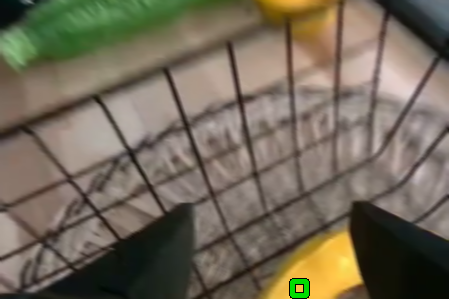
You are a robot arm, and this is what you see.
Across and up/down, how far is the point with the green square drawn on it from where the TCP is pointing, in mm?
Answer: 15 to the right / 64 down
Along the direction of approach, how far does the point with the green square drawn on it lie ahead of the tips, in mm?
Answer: 44
